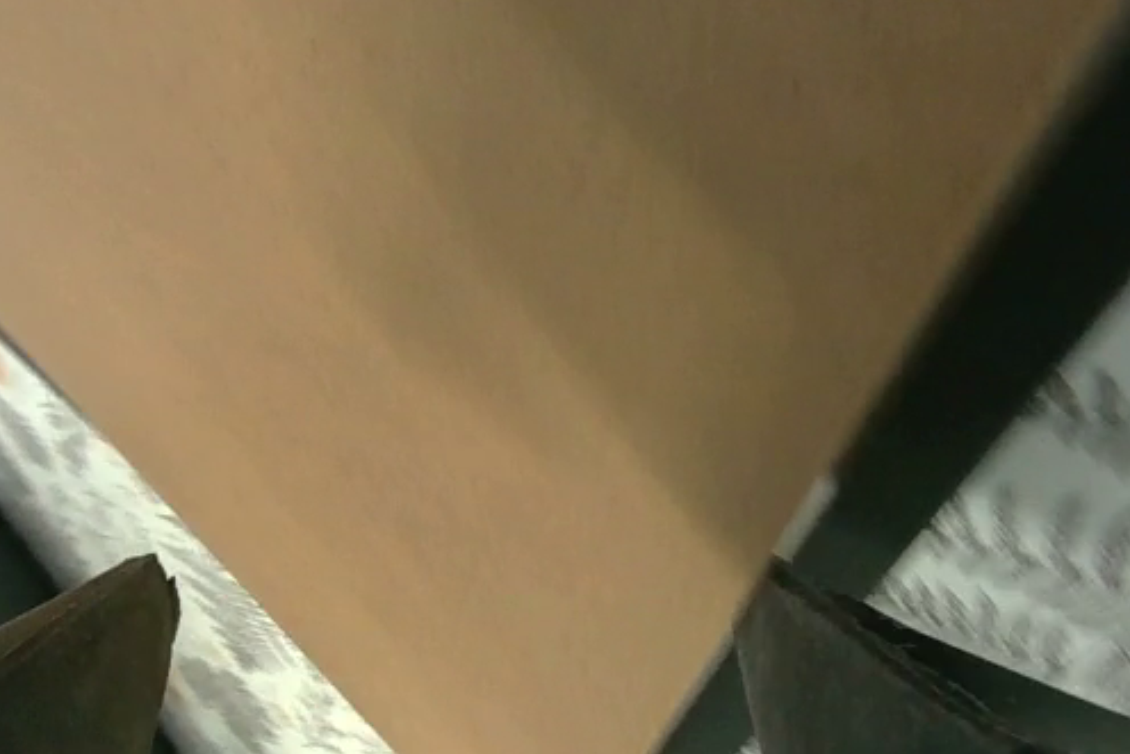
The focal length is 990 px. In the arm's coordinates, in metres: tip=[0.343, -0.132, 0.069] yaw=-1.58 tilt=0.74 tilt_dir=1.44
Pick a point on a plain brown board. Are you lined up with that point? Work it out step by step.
Plain brown board: pixel (463, 203)
Spot straight below the gripper: (689, 369)
Error right in the image ≈ -0.054 m
Error up in the image ≈ 0.015 m
Image right, in the arm's axes = (cos(yaw), sin(yaw)) = (cos(-1.58), sin(-1.58)) = (-0.009, -1.000)
Image up, in the arm's axes = (-sin(yaw), cos(yaw)) = (1.000, -0.009)
Move = error right × image right + error up × image up = -0.054 × (-0.009, -1.000) + 0.015 × (1.000, -0.009) = (0.015, 0.054) m
Goal = tip + move = (0.343, -0.132) + (0.015, 0.054) = (0.358, -0.078) m
Length of the move = √(0.015² + 0.054²) = 0.056 m
Lined up (within 0.02 m)? 0.056 ≥ 0.02, so no
